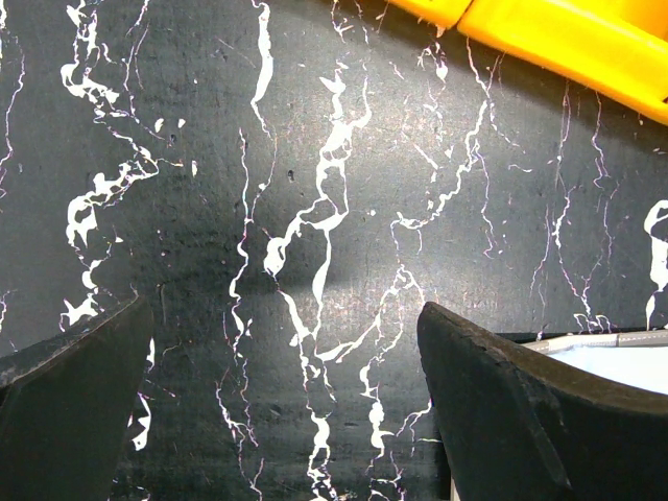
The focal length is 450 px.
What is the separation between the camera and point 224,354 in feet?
0.82

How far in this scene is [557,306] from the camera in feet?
0.89

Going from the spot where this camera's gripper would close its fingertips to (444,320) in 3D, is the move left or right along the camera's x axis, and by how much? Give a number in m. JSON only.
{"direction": "right", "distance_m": 0.048}

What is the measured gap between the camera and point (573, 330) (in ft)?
0.90

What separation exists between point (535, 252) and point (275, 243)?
14.6 centimetres

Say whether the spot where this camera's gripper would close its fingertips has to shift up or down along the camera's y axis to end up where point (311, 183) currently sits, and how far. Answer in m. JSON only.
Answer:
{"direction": "up", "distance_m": 0.055}

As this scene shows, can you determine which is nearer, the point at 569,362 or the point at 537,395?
the point at 537,395

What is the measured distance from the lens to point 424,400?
26.8 centimetres

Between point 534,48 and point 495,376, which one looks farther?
point 534,48

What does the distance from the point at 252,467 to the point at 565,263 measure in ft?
0.71

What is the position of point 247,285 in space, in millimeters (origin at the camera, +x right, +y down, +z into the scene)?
(-48, 19, 246)

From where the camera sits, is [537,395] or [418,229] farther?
[418,229]

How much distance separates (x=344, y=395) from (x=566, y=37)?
0.21 m

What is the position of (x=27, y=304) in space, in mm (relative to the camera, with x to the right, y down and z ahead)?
(-169, 30, 232)

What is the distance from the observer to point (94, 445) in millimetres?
102

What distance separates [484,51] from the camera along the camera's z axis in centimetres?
24.4

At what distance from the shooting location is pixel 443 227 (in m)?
0.26

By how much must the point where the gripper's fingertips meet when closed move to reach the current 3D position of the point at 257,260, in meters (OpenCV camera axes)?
(-0.025, -0.014, 0.096)

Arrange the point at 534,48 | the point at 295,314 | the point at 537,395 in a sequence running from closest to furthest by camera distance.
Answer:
the point at 537,395 → the point at 534,48 → the point at 295,314

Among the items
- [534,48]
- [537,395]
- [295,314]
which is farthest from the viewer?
[295,314]

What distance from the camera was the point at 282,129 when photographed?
0.24m

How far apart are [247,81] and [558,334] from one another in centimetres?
22.5

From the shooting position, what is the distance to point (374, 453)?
0.884 feet

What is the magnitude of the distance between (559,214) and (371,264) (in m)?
0.11

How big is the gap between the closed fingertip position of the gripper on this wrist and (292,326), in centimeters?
10.7

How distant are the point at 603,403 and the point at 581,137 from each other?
0.23 metres

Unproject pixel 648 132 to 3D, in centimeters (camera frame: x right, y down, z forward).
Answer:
(17.0, -6.4, 26.2)
